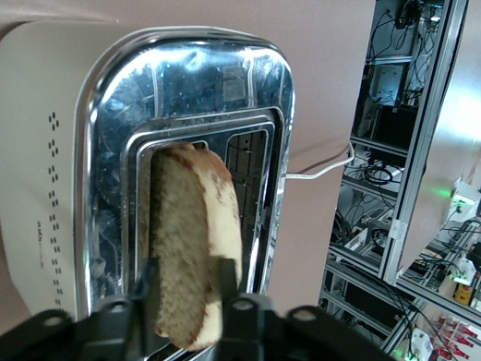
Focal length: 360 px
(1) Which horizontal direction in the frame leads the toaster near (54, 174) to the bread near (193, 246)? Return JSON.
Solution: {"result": "right"}
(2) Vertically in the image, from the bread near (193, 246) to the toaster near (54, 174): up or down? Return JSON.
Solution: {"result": "up"}
